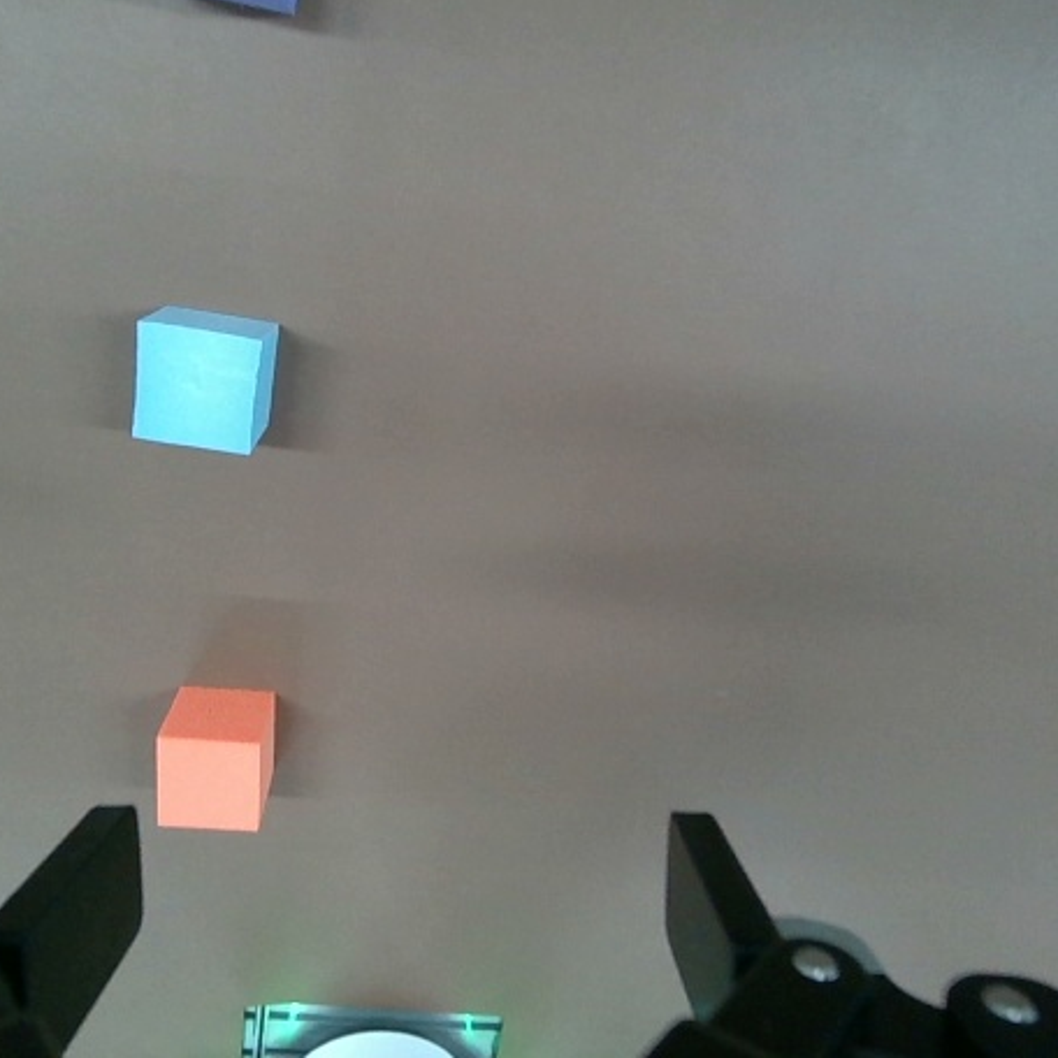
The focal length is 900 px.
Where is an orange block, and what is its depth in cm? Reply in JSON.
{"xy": [216, 738], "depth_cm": 52.6}
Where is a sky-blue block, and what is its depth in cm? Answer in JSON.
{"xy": [205, 363], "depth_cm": 44.7}
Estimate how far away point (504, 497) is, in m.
0.54
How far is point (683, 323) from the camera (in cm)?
51.3
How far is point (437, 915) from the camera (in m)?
0.65
